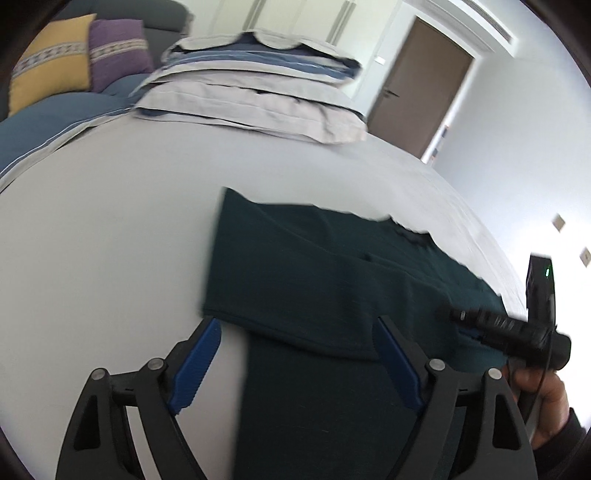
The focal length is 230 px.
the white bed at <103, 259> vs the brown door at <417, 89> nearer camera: The white bed
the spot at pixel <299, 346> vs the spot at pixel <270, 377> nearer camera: The spot at pixel <270, 377>
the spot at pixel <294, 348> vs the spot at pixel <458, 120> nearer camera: The spot at pixel <294, 348>
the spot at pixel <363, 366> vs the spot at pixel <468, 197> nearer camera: The spot at pixel <363, 366>
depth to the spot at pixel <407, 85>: 187.6 cm
